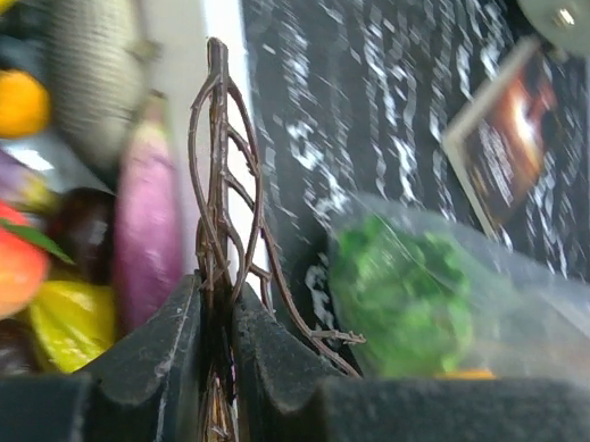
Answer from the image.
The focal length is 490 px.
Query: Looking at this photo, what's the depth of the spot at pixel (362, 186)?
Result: 49.7 cm
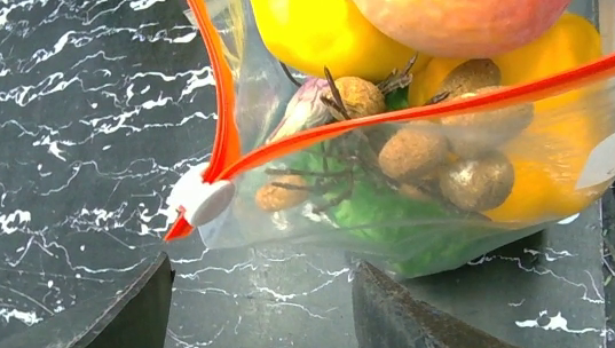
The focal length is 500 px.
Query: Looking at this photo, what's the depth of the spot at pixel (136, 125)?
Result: 47.4 cm
